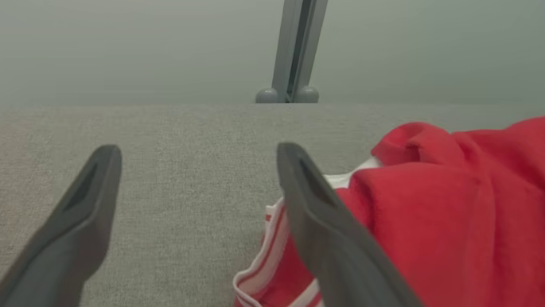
The distance between the lens and the spot at pixel [420, 49] is 73.1cm.
The camera sees the spot at pixel [250, 47] at a depth of 66.0cm.
Measured from the camera, the farther of the spot at pixel [441, 273] and the spot at pixel [204, 288] is the spot at pixel [204, 288].
Taking depth into account, the spot at pixel [420, 49] and the spot at pixel [204, 288] are 64.7cm apart.
The camera sees the spot at pixel [460, 207] at a depth of 17.3cm.
The direct distance between the spot at pixel [292, 134] and the spot at pixel [441, 273] works out to 22.2cm.
